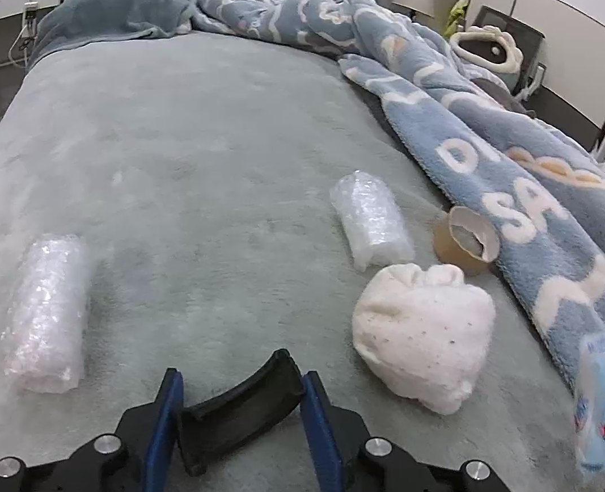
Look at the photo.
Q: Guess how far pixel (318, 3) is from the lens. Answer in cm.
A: The camera is separated from pixel (318, 3) by 66.8 centimetres.
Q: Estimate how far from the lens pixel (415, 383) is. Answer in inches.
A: The distance between the lens and pixel (415, 383) is 4.7 inches.
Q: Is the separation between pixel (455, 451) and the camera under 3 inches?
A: no
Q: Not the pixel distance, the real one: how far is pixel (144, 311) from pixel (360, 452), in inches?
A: Measured in 3D, the distance from pixel (144, 311) to pixel (360, 452) is 4.1 inches.
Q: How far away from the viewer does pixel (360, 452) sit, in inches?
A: From where the picture was taken, pixel (360, 452) is about 2.9 inches away.
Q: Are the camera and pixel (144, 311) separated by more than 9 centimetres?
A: yes
